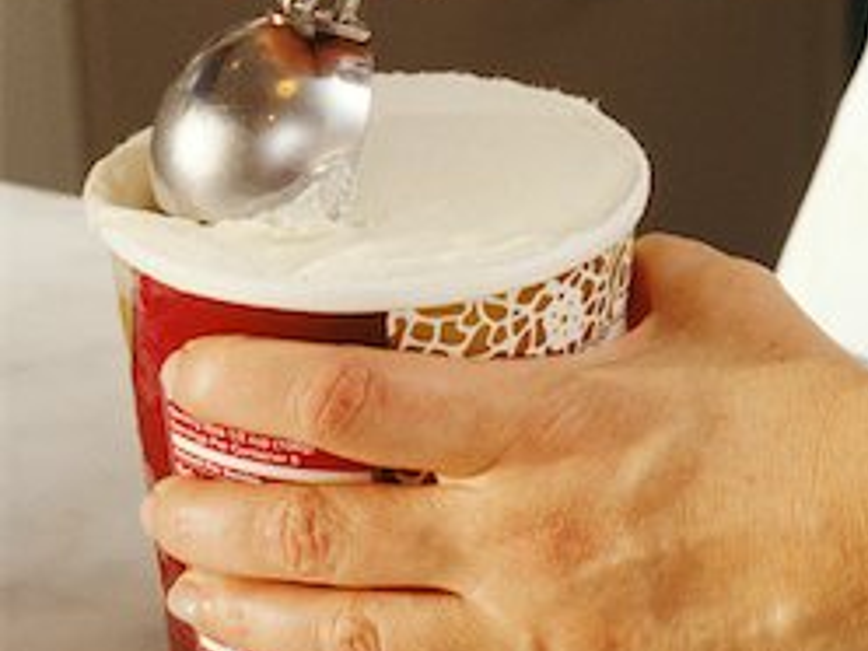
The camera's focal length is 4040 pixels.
A string stretched from the white ice cream at (407,208) to the stainless steel object at (320,54) would measure 3 cm.
Out of the spot at pixel (15,512) and the spot at pixel (799,530), the one further from the camera is the spot at pixel (15,512).
The vector from the spot at pixel (600,285) to the spot at pixel (799,530) has a length of 6 cm.
The camera sees the stainless steel object at (320,54) at a depth of 77 cm.
Seen from the camera, the white ice cream lies at a depth of 76 cm.
The straight-line distance between the spot at pixel (729,481) and the spot at pixel (15,512) is 19 cm.
Along the camera's viewing axis, the spot at pixel (600,285) is 75 cm out.
